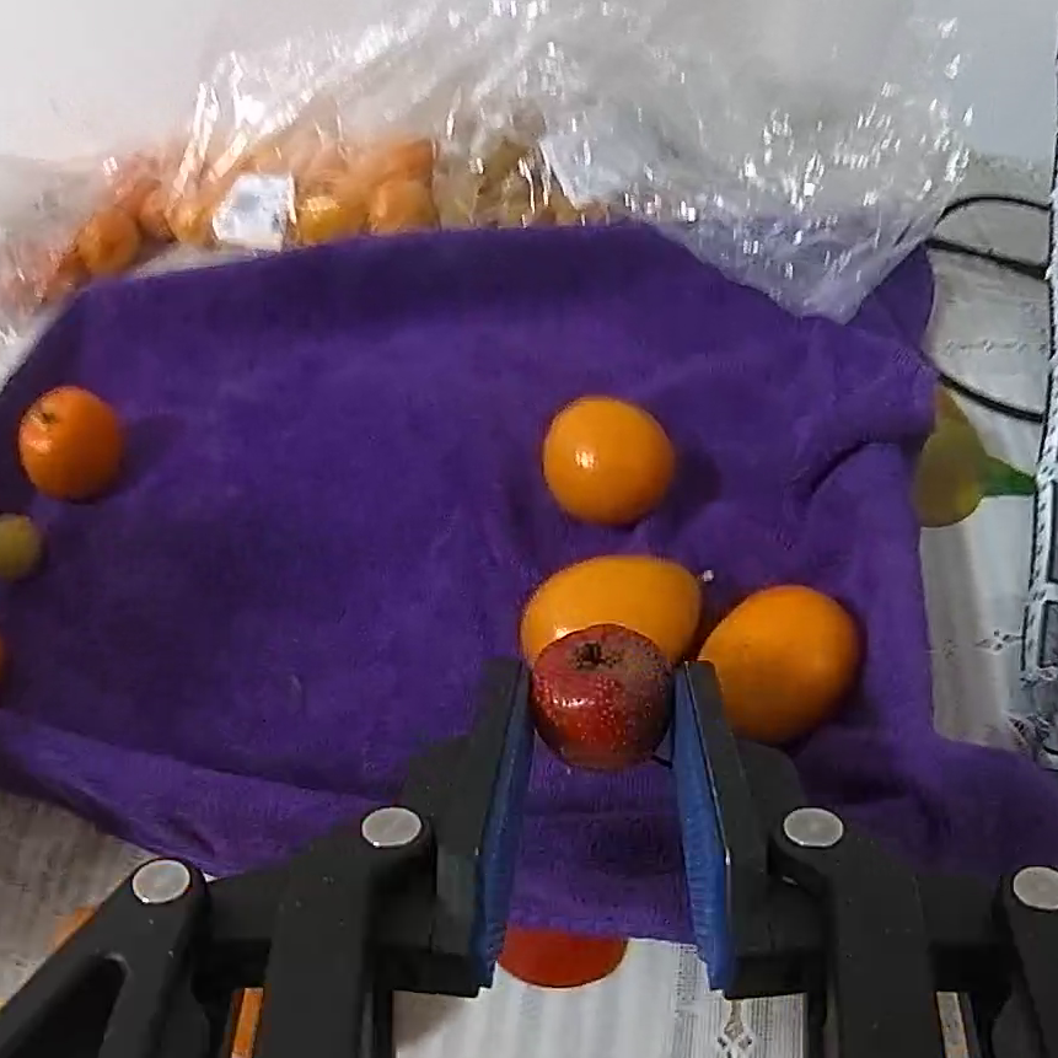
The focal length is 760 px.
Which wording, farther from or closer to, turns 'the rounder orange at column 608, row 458 is ___ the lens than the small red fruit at column 602, row 696' into a correct statement?
Answer:
farther from
Plotting raw top-origin pixel (x, y) centers on a standard y-up chart, which point sits nearer the chart's bottom, the small red fruit at column 602, row 696 or the rounder orange at column 608, row 458?
Answer:
the rounder orange
Towing the small red fruit at column 602, row 696 and the rounder orange at column 608, row 458 away from the lens together, is the rounder orange at column 608, row 458 the trailing one?
Answer:
no
